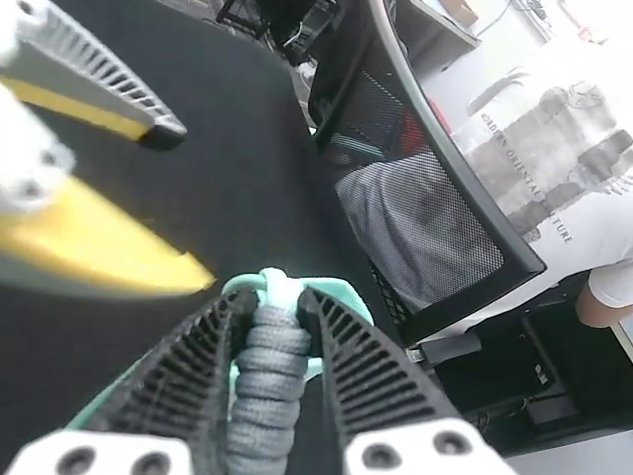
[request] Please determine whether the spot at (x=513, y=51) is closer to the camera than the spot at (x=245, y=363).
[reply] No.
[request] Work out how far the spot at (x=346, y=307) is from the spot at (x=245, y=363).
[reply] The distance is about 3.0 cm.
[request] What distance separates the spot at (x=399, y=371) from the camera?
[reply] Around 9.5 cm.
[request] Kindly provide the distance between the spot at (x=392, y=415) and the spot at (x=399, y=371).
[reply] Looks like 1.1 cm.
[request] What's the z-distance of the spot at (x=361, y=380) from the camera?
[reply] 9.4 cm or so.
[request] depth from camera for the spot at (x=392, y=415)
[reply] Around 8.5 cm.
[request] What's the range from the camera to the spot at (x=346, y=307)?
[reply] 11.7 cm from the camera.
